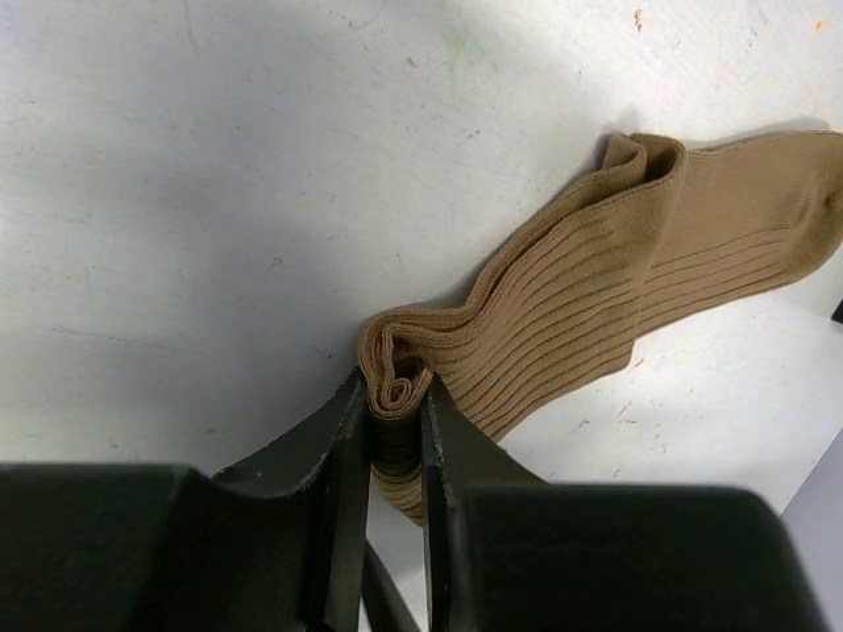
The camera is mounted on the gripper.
Question: Tell me the distance from the camera to the tan sock at (x=656, y=203).
A: 0.17 meters
B: 0.05 meters
C: 0.09 meters
D: 0.33 meters
Answer: A

Question: Is the robot's tool lined up with the tan sock at (x=656, y=203), allowing 0.05 meters of error?
A: No
B: Yes
Answer: A

